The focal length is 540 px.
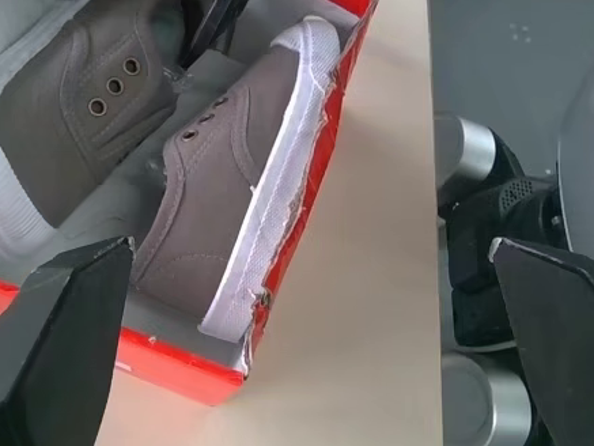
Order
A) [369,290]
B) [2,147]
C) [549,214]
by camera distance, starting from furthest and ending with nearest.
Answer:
[549,214]
[369,290]
[2,147]

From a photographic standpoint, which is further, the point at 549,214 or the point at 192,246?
the point at 549,214

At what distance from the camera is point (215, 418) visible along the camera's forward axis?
0.780 ft

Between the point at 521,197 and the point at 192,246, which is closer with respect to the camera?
the point at 192,246

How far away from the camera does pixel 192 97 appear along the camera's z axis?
29.6 centimetres

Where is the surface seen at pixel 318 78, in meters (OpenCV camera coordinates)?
(0.009, -0.063, 0.235)

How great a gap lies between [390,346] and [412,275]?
42mm

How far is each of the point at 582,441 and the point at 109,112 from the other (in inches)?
8.59

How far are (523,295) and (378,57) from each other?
286 mm

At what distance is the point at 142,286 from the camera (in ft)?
0.74

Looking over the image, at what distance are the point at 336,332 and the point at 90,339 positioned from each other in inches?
7.87

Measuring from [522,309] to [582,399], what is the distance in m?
0.02

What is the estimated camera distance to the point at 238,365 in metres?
0.19

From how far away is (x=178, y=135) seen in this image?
0.787 ft

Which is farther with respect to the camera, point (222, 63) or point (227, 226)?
point (222, 63)

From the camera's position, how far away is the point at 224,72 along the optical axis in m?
0.31

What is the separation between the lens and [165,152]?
23.6 cm

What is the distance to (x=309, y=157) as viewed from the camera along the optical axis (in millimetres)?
218

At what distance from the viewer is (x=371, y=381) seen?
263 millimetres

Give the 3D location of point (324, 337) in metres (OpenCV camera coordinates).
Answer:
(0.013, 0.057, 0.266)

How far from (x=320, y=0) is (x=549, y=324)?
0.737ft

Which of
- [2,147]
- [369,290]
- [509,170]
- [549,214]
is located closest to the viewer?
[2,147]

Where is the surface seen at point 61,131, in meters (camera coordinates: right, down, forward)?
(-0.099, -0.039, 0.222)
